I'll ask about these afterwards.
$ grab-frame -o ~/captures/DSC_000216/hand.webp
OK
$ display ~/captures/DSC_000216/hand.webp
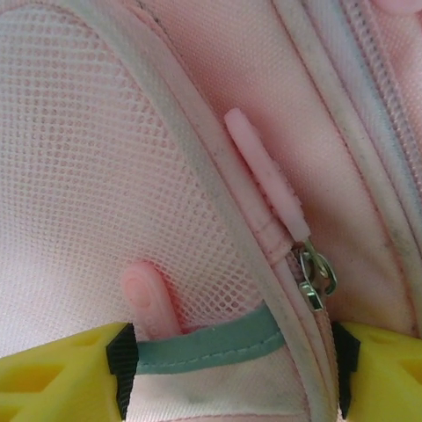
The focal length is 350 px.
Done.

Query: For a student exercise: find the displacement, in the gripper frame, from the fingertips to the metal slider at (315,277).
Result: Right: 0.7 in / up: 1.1 in / back: 0.4 in
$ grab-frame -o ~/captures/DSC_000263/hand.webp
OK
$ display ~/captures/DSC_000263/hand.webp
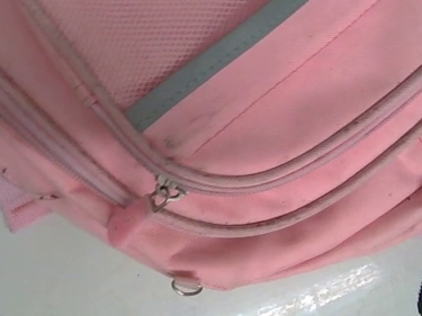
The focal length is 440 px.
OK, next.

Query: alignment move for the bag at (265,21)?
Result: Right: 0.9 in / up: 1.4 in
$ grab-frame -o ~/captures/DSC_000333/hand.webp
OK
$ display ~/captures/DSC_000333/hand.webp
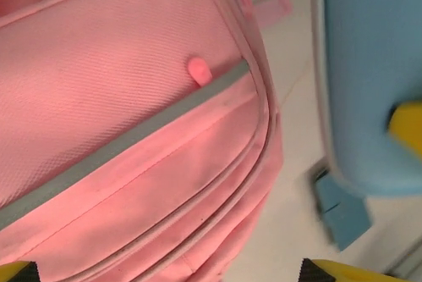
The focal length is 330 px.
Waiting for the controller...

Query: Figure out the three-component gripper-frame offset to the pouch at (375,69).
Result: Right: 3.9 in / up: 1.6 in / forward: 3.6 in
